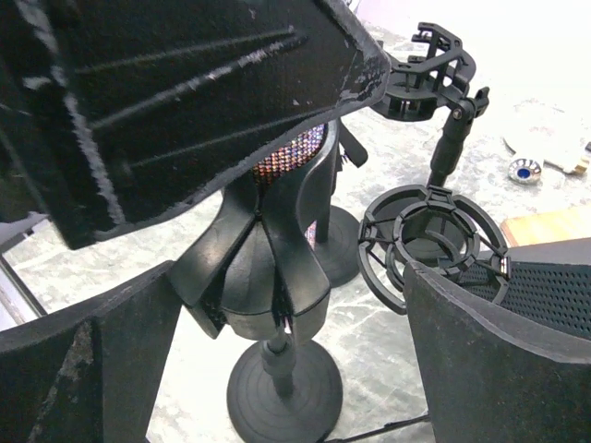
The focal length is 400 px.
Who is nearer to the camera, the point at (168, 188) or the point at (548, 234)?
the point at (168, 188)

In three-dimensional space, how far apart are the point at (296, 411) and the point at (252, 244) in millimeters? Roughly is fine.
287 mm

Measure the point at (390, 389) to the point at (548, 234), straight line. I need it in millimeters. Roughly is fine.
263 mm

